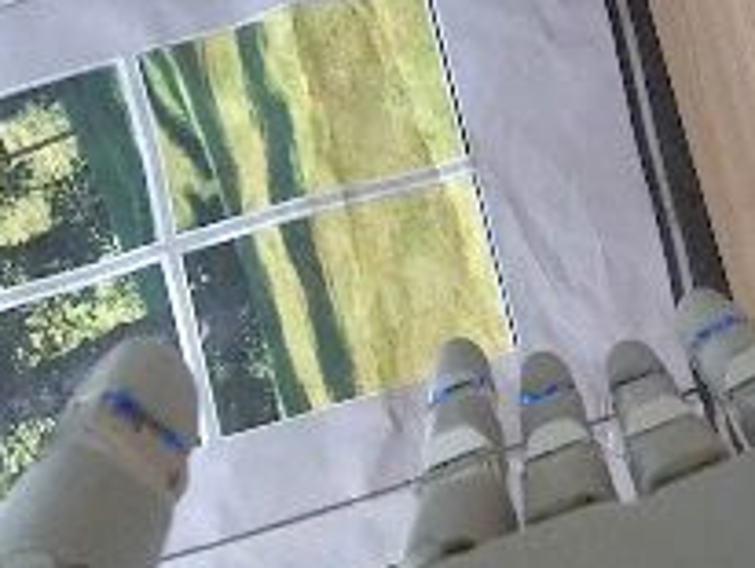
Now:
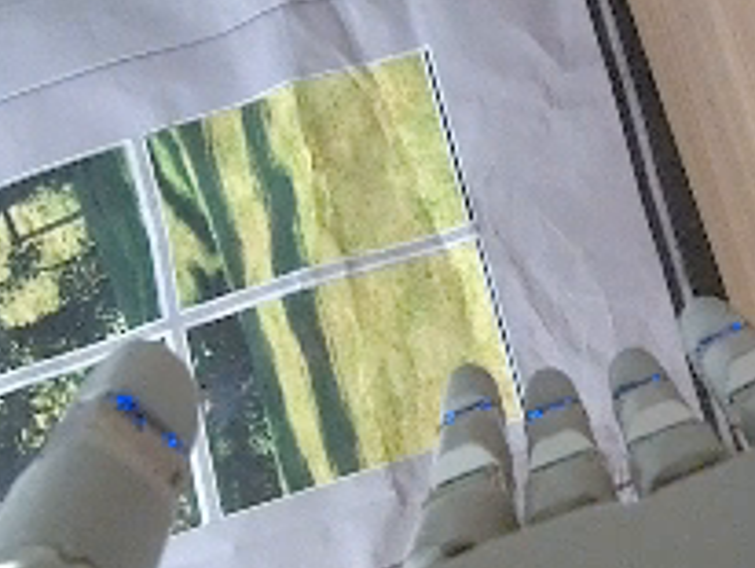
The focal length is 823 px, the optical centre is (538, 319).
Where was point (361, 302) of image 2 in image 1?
[357, 232]
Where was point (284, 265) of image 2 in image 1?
[281, 193]
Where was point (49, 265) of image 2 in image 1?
[39, 184]
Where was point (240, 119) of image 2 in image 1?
[234, 42]
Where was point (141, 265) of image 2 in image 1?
[135, 188]
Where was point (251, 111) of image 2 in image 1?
[245, 34]
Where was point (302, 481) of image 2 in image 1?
[299, 406]
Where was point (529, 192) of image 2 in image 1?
[525, 128]
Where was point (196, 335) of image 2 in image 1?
[192, 259]
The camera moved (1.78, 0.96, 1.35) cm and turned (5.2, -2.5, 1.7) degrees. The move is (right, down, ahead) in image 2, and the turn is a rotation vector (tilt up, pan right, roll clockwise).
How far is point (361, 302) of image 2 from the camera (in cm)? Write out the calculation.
Match in image 1: (357, 232)
Lens distortion: small
With the camera's turn undone = (357, 232) rotated by (-5.2, 2.5, -1.7) degrees = (394, 312)
Parallax in x = 394 - 361 = 33 px
Pixels from centre = 394 - 538 = -144 px
Depth = (focal length * move right - pixels from centre * move ahead) / parallax = (823 * 1.78 - (-144) * 1.35) / 33 = (1464.94 - (-194.4)) / 33 = 1659.34 / 33 = 50.3 cm
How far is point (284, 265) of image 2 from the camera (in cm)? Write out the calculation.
Match in image 1: (281, 193)
Lens distortion: small, but non-square pixels can throw off triangulation
Estimated depth ~ 50.5 cm
